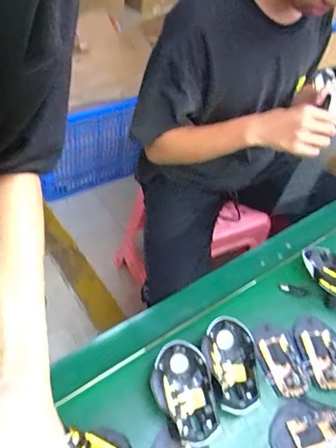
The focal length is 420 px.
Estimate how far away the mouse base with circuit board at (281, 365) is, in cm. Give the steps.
Edge pixels: (264, 324), (296, 397)
Physical size ~ 11.5 cm
Size in pixels = sqrt((296 - 264)**2 + (397 - 324)**2) = 80 px
Distance from the camera = focal length * physical size / size in pixels = 420 * 11.5 / 80 = 60.4 cm
